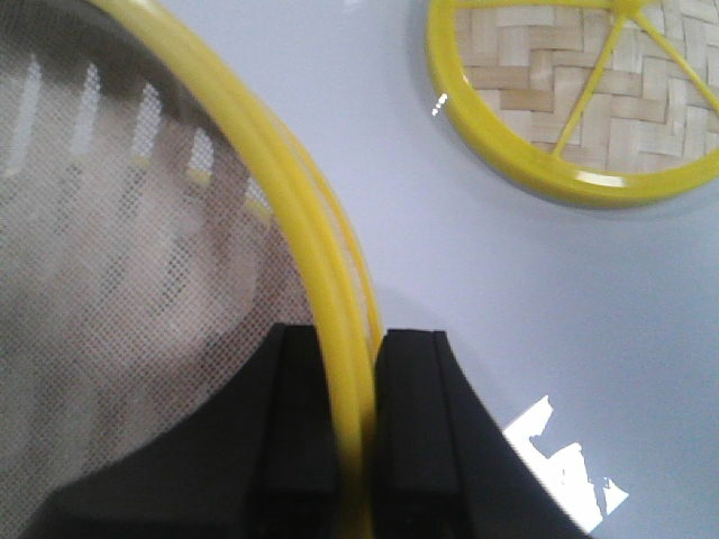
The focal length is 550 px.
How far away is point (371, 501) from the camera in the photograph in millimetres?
80

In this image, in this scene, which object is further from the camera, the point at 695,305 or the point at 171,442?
the point at 695,305

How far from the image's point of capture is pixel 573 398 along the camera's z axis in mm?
295

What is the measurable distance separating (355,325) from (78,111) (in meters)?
0.104

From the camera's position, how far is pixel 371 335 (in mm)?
103

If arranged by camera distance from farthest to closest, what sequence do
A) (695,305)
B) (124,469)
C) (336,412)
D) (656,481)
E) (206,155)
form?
(695,305)
(656,481)
(206,155)
(336,412)
(124,469)

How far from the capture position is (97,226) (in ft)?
0.480

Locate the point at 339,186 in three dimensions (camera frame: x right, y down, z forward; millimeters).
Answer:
(-12, -34, 320)

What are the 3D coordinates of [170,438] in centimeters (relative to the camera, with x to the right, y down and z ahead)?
(-2.5, 2.6, 7.4)

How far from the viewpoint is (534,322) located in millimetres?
305

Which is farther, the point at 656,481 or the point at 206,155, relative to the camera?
the point at 656,481

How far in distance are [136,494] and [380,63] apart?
0.317 meters

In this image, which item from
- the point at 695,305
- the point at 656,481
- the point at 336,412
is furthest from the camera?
the point at 695,305

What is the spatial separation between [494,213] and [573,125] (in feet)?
0.215

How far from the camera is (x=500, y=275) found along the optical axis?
1.023 ft

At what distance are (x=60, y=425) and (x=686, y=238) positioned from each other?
0.330 metres

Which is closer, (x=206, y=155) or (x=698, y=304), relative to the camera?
(x=206, y=155)

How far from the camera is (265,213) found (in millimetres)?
140

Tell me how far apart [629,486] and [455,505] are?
26.4cm

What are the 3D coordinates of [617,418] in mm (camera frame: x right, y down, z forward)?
(136, 92, 294)

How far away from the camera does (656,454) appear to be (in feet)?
0.953

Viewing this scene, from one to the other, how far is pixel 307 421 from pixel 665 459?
279mm

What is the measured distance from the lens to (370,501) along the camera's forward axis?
8.1 cm
